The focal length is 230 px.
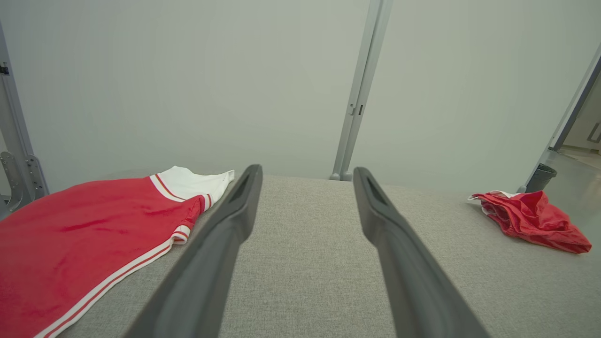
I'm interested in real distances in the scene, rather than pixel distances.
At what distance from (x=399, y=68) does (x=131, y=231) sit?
790mm

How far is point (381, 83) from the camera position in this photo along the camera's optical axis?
736mm

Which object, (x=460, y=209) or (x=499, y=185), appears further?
(x=499, y=185)

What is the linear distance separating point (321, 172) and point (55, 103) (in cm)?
81.3

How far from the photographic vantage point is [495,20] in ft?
2.308

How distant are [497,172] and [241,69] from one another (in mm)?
1114

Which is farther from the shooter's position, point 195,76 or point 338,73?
point 338,73

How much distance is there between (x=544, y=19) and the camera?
0.721 m

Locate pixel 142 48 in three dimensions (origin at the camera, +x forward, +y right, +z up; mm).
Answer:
(588, -411, 298)

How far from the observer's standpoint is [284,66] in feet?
2.177

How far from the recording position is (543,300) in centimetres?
27.8

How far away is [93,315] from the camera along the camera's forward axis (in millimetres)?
197

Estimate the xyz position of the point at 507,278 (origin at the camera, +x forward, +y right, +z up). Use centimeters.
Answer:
(30.4, 29.1, -16.3)

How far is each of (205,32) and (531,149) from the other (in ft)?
4.326

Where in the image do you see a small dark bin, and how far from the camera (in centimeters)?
[544,175], 104.0 centimeters

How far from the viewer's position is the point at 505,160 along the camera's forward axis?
94.2 centimetres

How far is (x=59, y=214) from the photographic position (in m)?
0.296

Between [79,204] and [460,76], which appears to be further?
[460,76]
